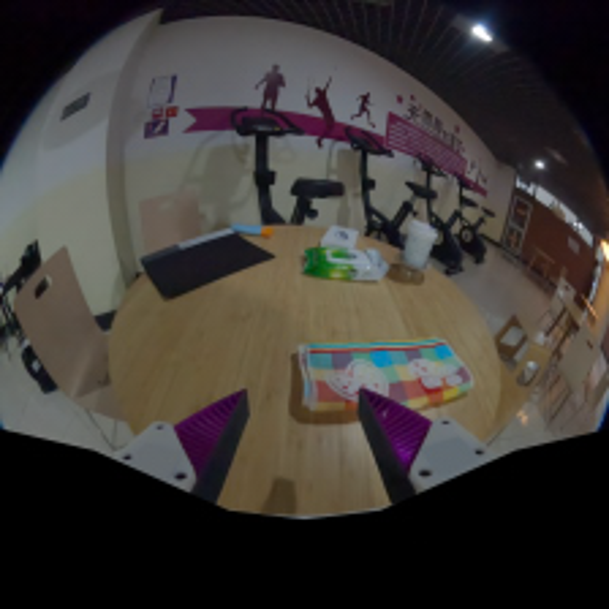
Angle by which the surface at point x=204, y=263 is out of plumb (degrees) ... 85
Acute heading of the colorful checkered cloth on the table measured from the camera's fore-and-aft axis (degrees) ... 82
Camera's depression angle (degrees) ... 36
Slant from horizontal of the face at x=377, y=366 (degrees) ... 2
